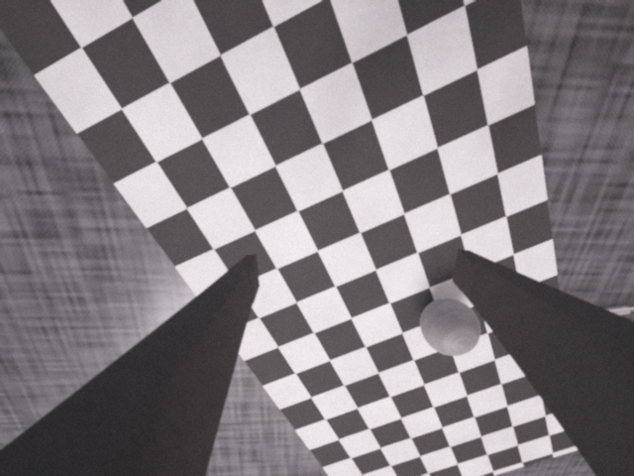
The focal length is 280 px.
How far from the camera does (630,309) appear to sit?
225mm

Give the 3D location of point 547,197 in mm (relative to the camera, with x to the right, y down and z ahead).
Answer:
(158, -28, 193)

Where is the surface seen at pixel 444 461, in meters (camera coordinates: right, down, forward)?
(0.134, 0.236, 0.297)

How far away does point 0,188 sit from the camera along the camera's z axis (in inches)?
6.89

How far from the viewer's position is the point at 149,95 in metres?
0.159

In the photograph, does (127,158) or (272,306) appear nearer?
(127,158)

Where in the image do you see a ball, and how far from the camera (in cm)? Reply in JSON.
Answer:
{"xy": [450, 326], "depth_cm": 18.7}

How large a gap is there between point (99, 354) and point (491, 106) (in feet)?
1.094

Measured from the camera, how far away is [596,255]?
0.212 metres

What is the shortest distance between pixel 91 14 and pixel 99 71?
26 mm

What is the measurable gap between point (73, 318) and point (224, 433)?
0.167 metres

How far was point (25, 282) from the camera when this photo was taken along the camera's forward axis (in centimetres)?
20.0

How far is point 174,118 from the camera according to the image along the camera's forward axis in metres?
0.164

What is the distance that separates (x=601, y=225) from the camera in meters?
0.203

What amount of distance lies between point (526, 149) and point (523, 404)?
0.793 ft

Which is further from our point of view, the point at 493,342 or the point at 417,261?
the point at 493,342

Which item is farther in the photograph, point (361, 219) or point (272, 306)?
point (272, 306)

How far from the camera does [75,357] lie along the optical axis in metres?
0.226
